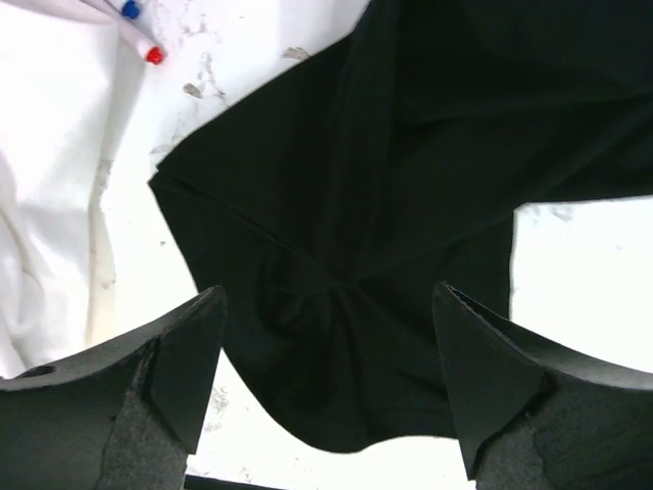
Input: Using depth, how far is point column 559, row 203 from point column 559, row 88?
Output: ~6.3 centimetres.
Input: Using depth, how far is point column 555, row 192 from point column 41, row 323?
Output: ~28.9 centimetres.
Input: Using depth, how far is point column 307, row 424 from point column 90, row 388?
Output: ~19.4 centimetres.
Input: How much distance separates the camera from point column 117, row 346?
Output: ~9.3 centimetres.
